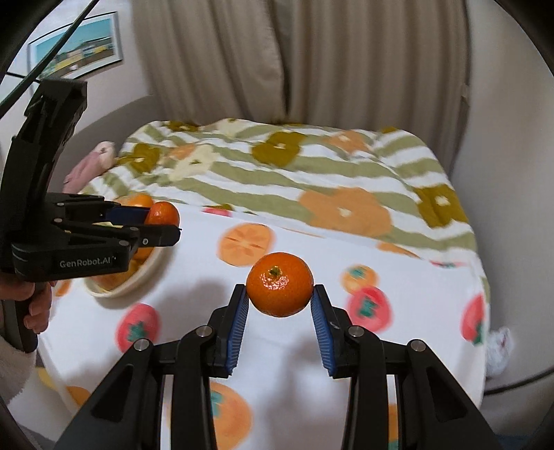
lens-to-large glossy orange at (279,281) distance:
108mm
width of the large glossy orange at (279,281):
36mm
